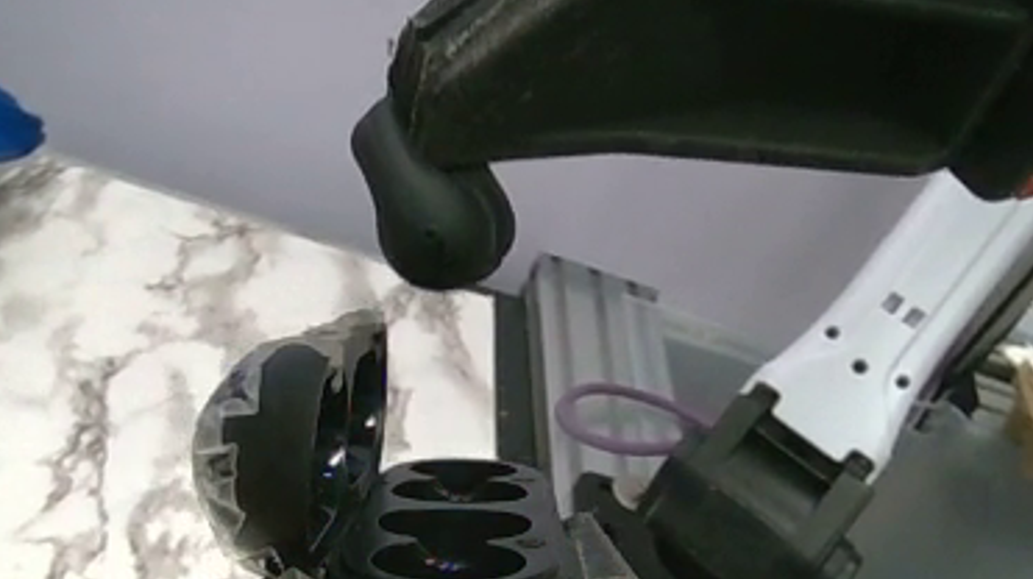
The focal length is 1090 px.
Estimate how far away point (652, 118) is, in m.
0.14
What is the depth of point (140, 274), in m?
0.59
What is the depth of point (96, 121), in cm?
66.9
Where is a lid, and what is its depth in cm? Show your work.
Location: (285, 452)
Edge pixels: (289, 338), (289, 569)
Span in pixels = 569 - 338 = 231 px
Actual span: about 2.1 cm
Depth = focal length * actual span / span in pixels = 1090 * 2.1 / 231 = 9.9 cm
